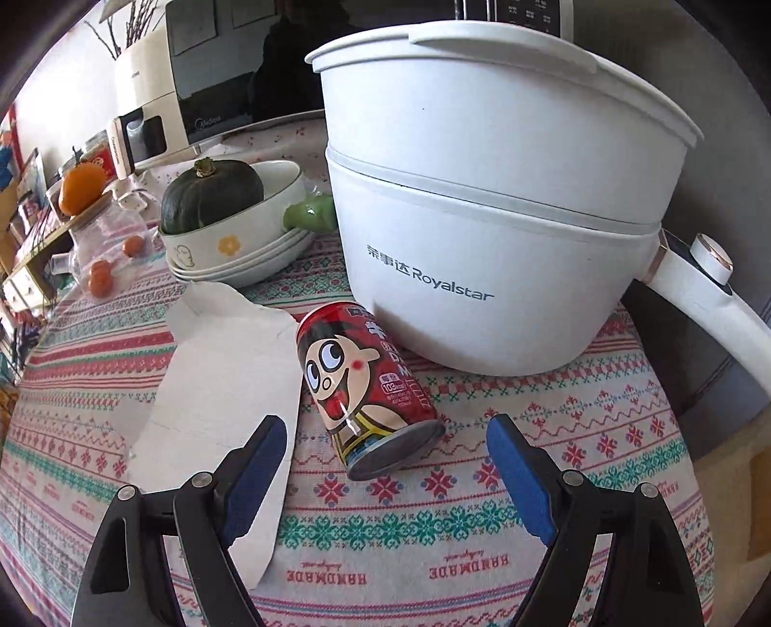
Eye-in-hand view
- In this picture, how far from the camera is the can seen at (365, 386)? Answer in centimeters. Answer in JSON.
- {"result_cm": 12.3}
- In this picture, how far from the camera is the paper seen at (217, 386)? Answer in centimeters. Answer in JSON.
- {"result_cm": 17.7}
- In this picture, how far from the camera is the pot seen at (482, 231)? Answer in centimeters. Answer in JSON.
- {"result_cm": 10.0}
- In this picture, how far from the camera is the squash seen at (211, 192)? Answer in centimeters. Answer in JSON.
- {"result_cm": 18.6}
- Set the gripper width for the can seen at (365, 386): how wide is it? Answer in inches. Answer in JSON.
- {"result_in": 1.8}
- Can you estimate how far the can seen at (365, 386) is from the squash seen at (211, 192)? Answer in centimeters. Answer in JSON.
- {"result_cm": 20.0}
